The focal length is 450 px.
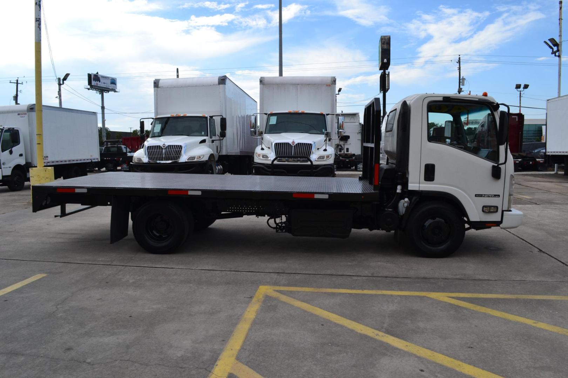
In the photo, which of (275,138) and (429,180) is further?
(275,138)

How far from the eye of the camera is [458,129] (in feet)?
21.4

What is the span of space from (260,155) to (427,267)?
7.13 m

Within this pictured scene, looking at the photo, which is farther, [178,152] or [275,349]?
[178,152]

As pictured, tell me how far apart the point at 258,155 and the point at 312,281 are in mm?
7349

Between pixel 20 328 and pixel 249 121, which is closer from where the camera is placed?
pixel 20 328

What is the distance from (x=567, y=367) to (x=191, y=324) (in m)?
3.30

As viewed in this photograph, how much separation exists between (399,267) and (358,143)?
21.9m

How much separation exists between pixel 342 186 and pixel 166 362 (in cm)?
444

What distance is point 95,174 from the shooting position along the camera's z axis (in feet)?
28.6

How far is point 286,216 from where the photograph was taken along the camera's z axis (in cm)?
695

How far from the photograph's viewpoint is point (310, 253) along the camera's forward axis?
7254mm

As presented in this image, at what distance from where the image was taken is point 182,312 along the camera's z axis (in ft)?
15.5

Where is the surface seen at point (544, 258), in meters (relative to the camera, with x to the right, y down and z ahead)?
(4.07, 1.08, 6.96)

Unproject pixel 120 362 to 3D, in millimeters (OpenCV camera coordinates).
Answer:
(-1335, 1415, 3627)

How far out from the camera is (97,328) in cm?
428

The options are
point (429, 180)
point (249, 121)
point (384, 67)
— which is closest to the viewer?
point (429, 180)

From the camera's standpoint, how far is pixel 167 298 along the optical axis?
5.14 m

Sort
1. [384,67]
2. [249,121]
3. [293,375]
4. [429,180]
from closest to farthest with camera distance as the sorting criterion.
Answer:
[293,375] → [429,180] → [384,67] → [249,121]

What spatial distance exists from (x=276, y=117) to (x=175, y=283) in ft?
29.5

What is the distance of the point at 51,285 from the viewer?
221 inches

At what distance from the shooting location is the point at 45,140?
717 inches

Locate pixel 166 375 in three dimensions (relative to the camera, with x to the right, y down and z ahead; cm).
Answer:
(-91, 143, 343)
